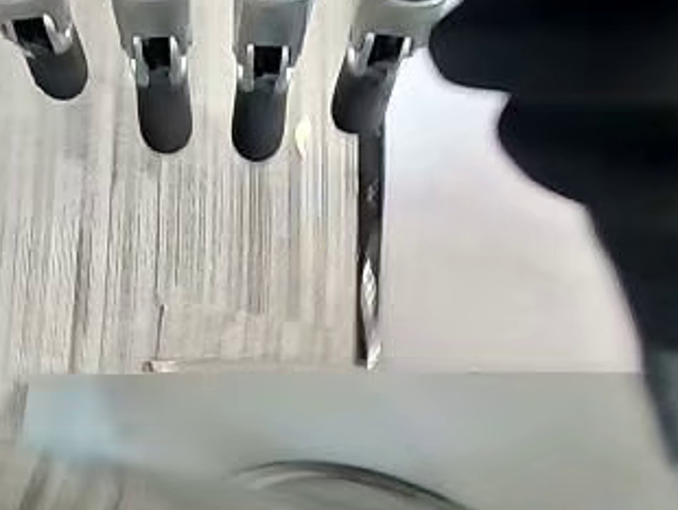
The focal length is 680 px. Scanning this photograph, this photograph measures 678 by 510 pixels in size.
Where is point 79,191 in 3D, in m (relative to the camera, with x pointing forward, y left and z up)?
(0.661, 0.260, 0.065)

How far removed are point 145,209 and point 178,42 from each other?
0.595 meters

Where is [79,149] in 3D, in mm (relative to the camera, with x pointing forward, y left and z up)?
(665, 262, 108)

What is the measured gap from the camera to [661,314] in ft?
0.424

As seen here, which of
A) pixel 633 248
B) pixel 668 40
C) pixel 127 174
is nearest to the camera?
pixel 668 40

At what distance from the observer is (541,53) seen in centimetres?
6.5

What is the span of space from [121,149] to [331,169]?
31.3 centimetres

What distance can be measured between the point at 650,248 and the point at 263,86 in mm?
88

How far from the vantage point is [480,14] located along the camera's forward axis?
66 mm

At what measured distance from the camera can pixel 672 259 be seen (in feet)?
0.379

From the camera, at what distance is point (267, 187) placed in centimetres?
85.2

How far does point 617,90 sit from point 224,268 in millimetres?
749

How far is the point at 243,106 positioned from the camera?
0.553 feet

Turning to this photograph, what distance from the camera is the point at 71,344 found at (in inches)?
25.00

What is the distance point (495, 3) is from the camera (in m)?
0.063

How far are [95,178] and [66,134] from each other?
2.02 inches

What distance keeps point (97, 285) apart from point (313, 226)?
12.72 inches

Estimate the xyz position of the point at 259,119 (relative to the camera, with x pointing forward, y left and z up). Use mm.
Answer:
(173, 20, 35)

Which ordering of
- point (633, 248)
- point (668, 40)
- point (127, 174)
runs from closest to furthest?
point (668, 40) → point (633, 248) → point (127, 174)

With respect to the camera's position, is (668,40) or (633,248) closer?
(668,40)

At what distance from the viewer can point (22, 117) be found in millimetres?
623
